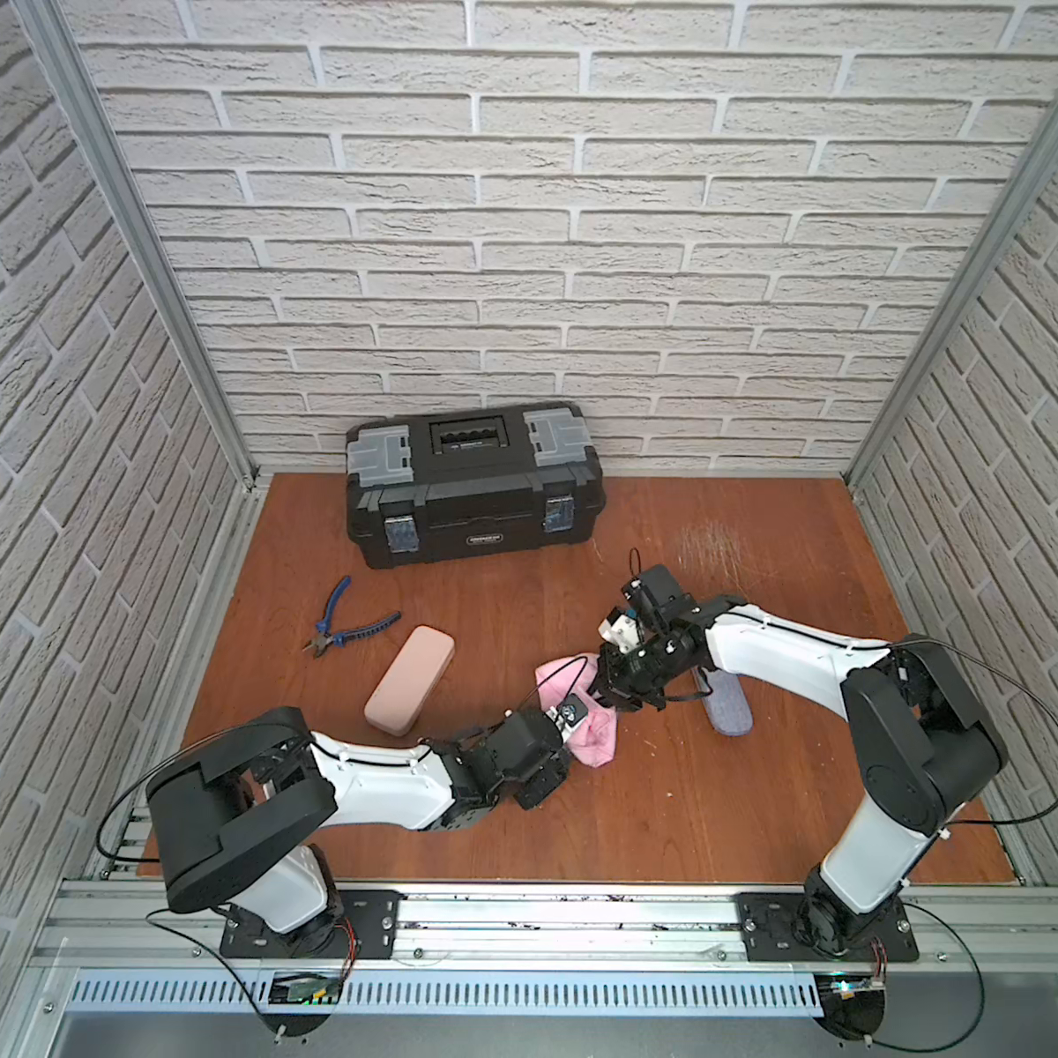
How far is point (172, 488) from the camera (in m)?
1.006
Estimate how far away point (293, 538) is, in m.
1.135
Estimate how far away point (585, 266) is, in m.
0.956
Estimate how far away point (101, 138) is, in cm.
79.7
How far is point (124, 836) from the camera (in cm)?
84.1
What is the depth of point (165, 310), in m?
0.968
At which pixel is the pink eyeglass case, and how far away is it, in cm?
(402, 698), 91.8 cm
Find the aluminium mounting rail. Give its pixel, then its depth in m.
(1004, 930), 0.773 m
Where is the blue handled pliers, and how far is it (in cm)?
(324, 637), 98.5 cm
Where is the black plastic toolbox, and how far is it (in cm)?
(430, 484), 97.2 cm
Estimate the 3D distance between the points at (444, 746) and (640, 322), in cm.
72.4
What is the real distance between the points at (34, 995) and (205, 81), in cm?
108.2
